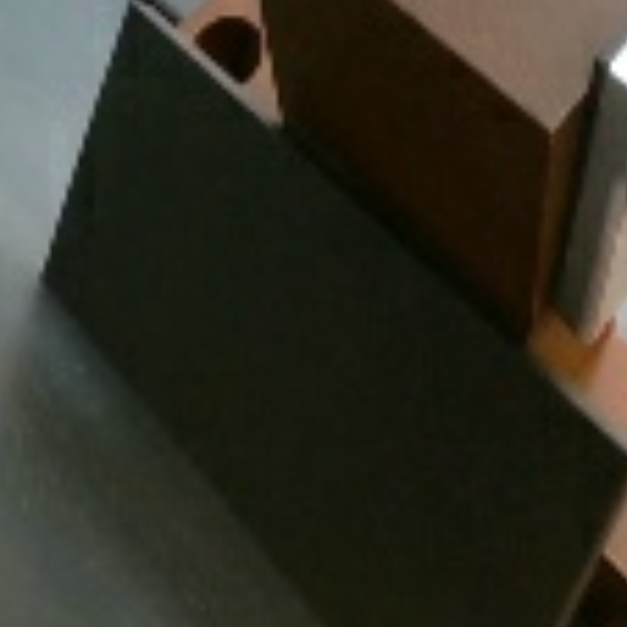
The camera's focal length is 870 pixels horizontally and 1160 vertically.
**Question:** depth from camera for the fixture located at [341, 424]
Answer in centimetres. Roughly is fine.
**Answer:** That's 15 cm.

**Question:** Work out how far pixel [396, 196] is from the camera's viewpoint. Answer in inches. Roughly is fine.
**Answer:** I'd estimate 6 in.

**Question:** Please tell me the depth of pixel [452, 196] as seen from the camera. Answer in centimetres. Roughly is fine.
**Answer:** I'd say 13 cm.

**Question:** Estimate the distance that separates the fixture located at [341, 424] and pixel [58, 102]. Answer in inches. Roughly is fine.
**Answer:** I'd say 7 in.

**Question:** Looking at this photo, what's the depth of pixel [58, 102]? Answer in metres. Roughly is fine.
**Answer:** It's 0.29 m away.

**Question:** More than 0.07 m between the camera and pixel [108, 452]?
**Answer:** Yes

